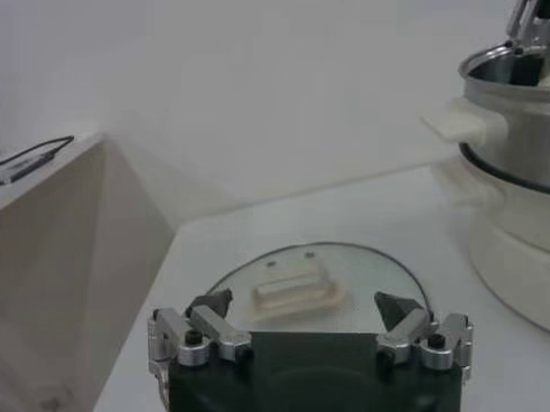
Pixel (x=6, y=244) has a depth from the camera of 76 centimeters.
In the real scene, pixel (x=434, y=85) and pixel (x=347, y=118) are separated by 15 centimeters, point to point.
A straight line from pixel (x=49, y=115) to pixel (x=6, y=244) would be 30 centimeters long.
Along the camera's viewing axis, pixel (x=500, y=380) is 30 centimeters out.
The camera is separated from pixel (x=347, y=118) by 62 centimeters.
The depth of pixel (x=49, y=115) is 64 centimeters.
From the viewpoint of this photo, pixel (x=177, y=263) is 59 centimeters away.
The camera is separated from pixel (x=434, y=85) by 59 centimeters.
